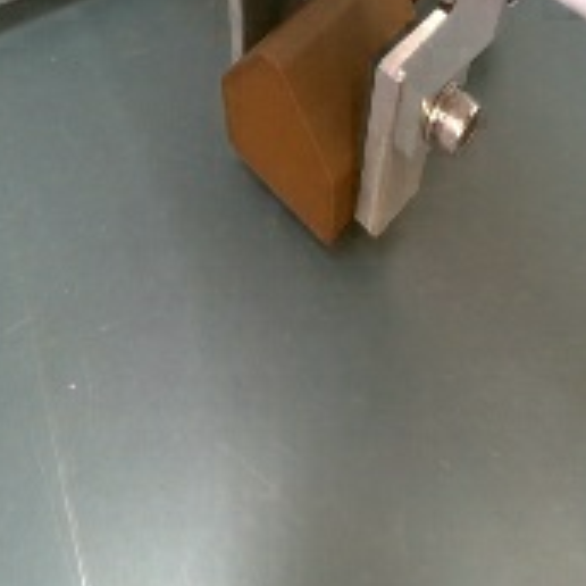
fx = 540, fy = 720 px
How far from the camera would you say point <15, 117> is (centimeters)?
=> 16.7 cm.
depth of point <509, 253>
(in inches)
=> 5.8 in.
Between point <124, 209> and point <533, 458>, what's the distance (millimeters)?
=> 118 mm.
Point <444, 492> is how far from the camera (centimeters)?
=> 12.5 cm.
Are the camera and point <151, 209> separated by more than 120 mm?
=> Yes.
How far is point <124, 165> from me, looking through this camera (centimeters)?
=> 16.0 cm.
